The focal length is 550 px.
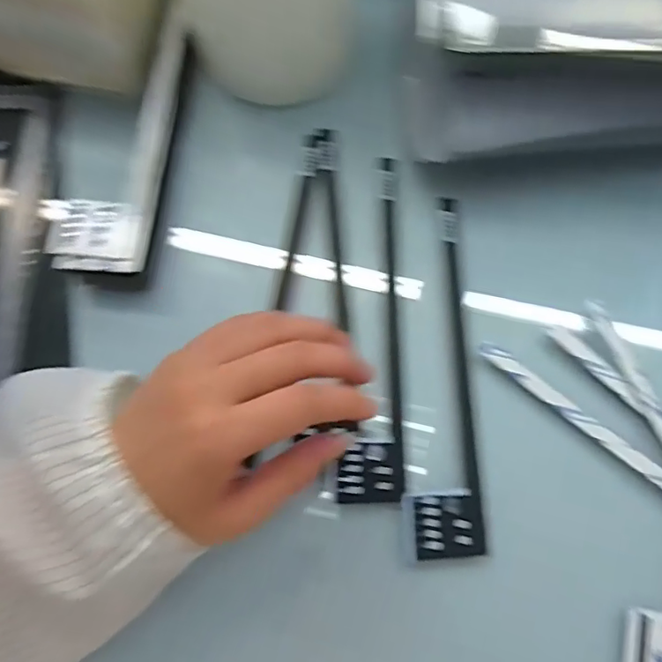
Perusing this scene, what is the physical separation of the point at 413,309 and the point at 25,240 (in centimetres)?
24.5

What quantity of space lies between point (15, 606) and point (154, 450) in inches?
3.43

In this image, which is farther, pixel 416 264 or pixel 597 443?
pixel 416 264

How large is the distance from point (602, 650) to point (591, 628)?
0.037 feet

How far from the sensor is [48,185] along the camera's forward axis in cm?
38.2

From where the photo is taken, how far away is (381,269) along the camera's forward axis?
355 millimetres

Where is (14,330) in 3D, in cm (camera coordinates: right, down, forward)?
(-18.7, 0.1, 35.2)

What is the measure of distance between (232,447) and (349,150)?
0.230 meters

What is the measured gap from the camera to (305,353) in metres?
0.246

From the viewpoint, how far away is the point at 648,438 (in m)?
0.306

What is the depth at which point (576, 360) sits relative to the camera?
0.321 m

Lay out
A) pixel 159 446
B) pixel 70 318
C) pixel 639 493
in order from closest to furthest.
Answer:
pixel 159 446 → pixel 639 493 → pixel 70 318

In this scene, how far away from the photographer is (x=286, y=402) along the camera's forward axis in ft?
0.791

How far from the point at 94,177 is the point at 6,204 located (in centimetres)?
6.1

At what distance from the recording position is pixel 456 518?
11.85 inches

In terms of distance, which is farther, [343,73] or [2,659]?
[343,73]

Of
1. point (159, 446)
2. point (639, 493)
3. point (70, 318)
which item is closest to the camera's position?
point (159, 446)

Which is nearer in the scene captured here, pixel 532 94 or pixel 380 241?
pixel 532 94

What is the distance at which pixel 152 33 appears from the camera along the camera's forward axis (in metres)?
0.377

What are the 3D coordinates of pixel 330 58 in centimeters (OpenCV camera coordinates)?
(0.2, -17.8, 37.0)

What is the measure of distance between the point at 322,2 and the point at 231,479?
286 millimetres

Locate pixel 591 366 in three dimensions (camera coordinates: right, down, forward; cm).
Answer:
(15.9, 2.2, 31.9)

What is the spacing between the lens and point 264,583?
1.004 ft
